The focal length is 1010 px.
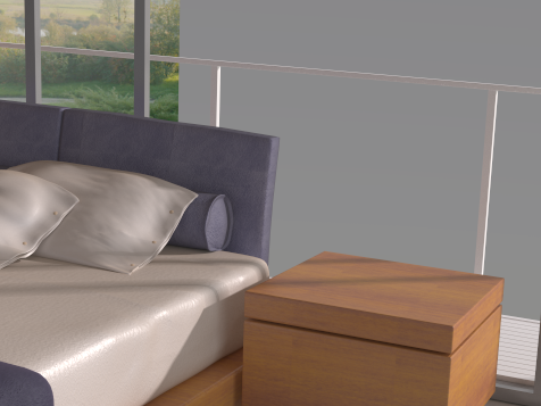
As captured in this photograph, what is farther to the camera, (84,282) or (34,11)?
(34,11)

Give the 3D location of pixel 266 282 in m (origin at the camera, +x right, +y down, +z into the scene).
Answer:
(-0.01, 0.24, 3.01)

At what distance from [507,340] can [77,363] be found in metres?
2.15

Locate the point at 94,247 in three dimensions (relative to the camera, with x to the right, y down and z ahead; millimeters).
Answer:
(-529, 136, 3148)

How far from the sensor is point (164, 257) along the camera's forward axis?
3225mm

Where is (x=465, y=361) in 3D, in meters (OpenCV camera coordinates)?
(0.55, 0.45, 2.80)

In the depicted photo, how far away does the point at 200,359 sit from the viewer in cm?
292

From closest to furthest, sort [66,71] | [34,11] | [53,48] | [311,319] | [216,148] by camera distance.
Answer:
[311,319] → [216,148] → [34,11] → [53,48] → [66,71]

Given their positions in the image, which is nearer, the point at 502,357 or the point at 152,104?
the point at 502,357

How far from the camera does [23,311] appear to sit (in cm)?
268

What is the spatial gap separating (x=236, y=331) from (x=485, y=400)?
0.81 meters

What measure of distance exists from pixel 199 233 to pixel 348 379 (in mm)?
758

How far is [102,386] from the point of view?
2505 millimetres

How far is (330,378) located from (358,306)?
223mm

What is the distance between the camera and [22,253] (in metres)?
3.13

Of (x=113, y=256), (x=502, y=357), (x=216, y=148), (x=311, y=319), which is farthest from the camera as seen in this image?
(x=502, y=357)

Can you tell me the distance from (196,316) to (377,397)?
56 cm

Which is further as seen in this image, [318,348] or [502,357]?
[502,357]

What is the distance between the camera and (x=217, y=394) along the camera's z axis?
291 centimetres

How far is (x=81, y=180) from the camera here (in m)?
3.40

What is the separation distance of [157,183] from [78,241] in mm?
337

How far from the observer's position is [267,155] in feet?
11.1

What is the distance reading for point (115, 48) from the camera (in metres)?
23.6
